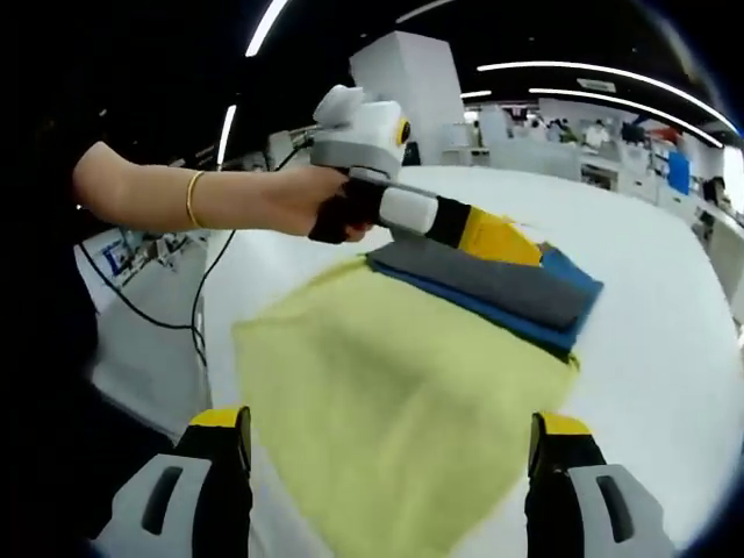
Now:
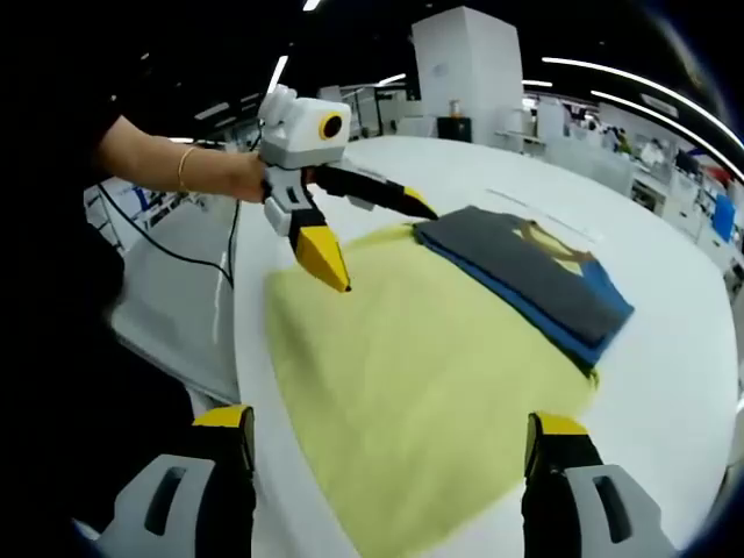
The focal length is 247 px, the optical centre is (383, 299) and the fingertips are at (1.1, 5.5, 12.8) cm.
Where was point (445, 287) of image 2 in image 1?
[403, 308]
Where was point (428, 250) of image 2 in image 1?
[383, 276]
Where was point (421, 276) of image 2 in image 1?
[378, 301]
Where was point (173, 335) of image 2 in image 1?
[153, 392]
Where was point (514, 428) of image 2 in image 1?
[498, 430]
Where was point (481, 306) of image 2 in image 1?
[441, 318]
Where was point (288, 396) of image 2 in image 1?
[265, 435]
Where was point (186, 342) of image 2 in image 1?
[166, 398]
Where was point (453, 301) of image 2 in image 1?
[412, 319]
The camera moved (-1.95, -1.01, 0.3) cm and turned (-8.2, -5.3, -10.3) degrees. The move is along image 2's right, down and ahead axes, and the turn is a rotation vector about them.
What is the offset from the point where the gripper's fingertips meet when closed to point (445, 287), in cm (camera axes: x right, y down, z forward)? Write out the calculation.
Match in image 1: (403, 308)
Lens distortion: too large to triangulate
Estimated depth ≈ 27.2 cm
Right of the camera ≈ 7.0 cm
Down from the camera ≈ -1.3 cm
Offset = (right, down, depth) - fingertips = (7.0, -1.3, 27.2) - (1.1, 5.5, 12.8) = (5.9, -6.8, 14.4) cm
Would the fingertips close on that exact spot? no
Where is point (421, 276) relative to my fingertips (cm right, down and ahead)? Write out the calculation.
Match in image 1: (378, 301)
Lens distortion: small
Without the rotation = (378, 301) rotated by (8.2, 5.3, 10.3) degrees = (404, 267)
Parallax in x = 404 - 421 = -17 px
Pixels from centre = 404 - 383 = 21 px
Depth = (focal length * move right - pixels from centre * move ahead) / parallax = (247 * (-1.95) - 21 * 0.3) / (-17) = (-481.65 - 6.3) / (-17) = -487.95 / (-17) = 28.7 cm
Right of the camera = (x - centre x) * depth / focal length = (421 - 383) * 28.7 / 247 = 4.4 cm
Down from the camera = (y - centre y) * depth / focal length = (276 - 299) * 28.7 / 247 = -2.7 cm
Offset = (right, down, depth) - fingertips = (4.4, -2.7, 28.7) - (1.1, 5.5, 12.8) = (3.3, -8.2, 15.9) cm
Would the fingertips close on that exact spot? no
